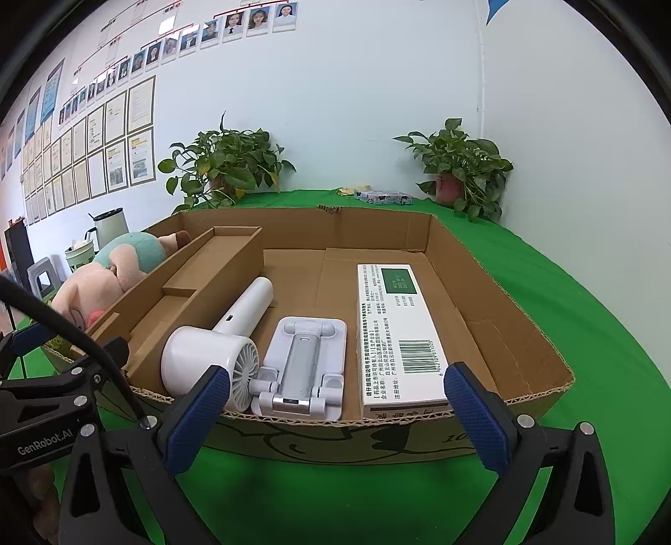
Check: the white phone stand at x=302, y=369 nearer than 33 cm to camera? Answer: yes
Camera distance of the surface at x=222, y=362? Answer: 0.140 m
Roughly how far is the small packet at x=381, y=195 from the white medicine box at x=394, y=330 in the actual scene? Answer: 0.743 m
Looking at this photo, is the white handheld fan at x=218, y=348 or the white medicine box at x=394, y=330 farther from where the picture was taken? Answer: the white medicine box
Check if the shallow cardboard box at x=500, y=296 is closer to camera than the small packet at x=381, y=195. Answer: yes
